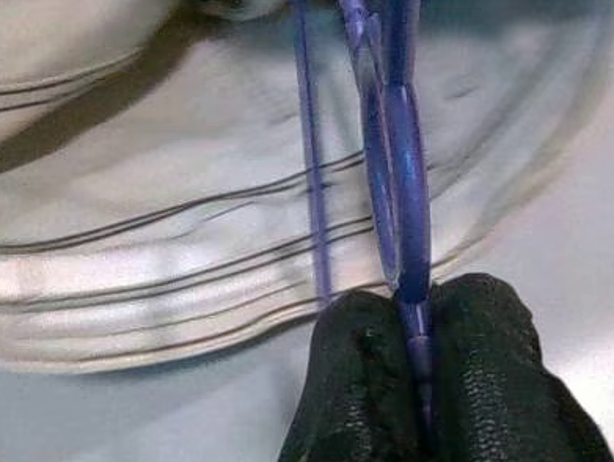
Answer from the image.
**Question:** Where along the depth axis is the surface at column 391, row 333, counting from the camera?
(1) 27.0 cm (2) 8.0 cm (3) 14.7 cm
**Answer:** 2

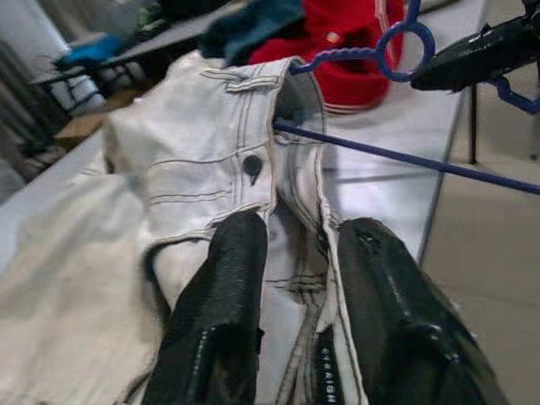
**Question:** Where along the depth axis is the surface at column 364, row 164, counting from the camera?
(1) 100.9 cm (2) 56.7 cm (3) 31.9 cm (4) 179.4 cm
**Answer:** 3

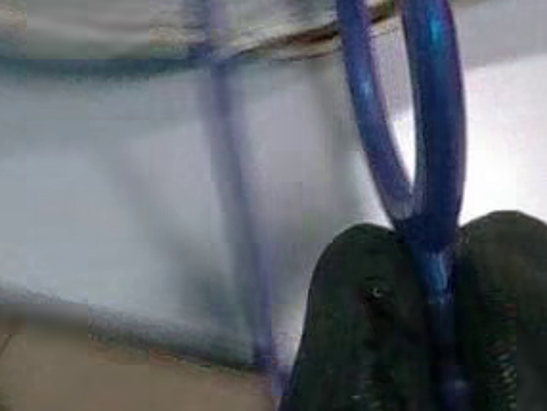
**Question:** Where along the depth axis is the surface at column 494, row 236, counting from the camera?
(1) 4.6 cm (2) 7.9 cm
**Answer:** 2

